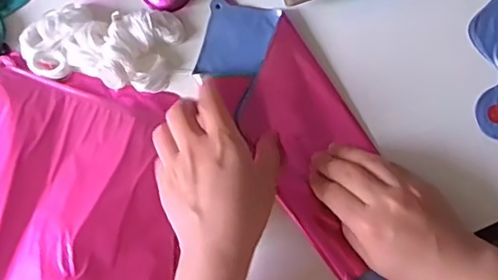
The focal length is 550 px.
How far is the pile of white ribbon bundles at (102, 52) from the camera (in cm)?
43.3
